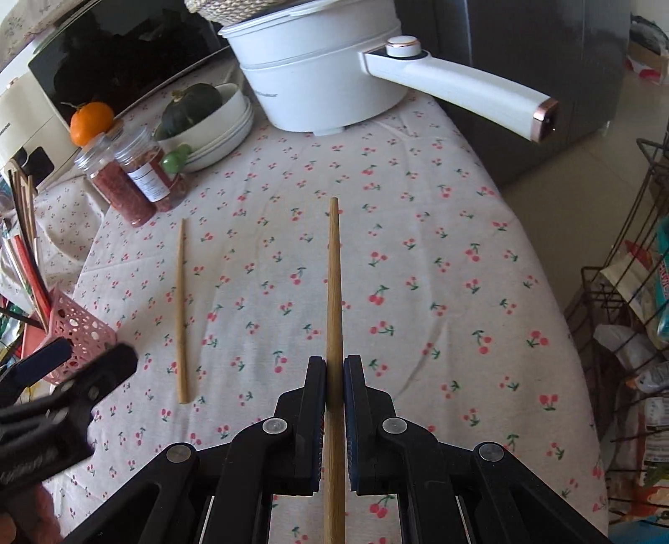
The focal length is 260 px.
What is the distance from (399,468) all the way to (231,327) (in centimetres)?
22.3

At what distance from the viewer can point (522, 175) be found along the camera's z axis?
654mm

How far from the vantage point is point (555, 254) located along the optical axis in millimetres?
551

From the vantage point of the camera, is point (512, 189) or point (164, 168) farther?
point (512, 189)

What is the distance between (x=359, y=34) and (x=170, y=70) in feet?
1.329

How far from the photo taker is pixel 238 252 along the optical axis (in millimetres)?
309

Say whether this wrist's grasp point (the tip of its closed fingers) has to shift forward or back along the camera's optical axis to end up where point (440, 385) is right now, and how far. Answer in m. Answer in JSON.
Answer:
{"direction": "forward", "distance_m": 0.063}

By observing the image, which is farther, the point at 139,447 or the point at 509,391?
the point at 139,447

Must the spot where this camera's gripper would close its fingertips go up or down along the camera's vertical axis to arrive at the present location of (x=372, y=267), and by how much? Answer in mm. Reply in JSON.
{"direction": "up", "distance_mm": 48}

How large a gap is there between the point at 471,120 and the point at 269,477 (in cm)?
56.0

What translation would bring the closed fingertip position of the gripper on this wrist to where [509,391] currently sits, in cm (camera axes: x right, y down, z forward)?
(11.3, 3.6, 4.3)

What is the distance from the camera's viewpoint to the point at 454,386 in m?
0.188

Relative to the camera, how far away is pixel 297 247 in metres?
0.292

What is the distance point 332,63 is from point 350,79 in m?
0.031

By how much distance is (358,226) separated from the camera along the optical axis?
28.5cm

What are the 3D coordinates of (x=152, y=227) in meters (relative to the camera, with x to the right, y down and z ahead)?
(-0.262, -0.078, 0.382)

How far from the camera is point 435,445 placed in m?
0.069

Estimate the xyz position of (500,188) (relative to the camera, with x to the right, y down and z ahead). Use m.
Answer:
(0.392, -0.222, 0.643)

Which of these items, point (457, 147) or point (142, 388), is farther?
point (457, 147)

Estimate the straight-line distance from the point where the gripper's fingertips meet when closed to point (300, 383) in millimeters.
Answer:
102

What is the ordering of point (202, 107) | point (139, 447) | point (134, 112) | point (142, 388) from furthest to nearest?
point (134, 112), point (202, 107), point (142, 388), point (139, 447)

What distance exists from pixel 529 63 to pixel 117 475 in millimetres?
838

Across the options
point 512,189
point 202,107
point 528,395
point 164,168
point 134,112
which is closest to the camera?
point 528,395

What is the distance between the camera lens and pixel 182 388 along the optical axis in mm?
234

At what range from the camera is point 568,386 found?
158 mm

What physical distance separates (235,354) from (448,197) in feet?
0.786

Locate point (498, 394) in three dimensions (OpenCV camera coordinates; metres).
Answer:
(0.106, 0.074, 0.174)
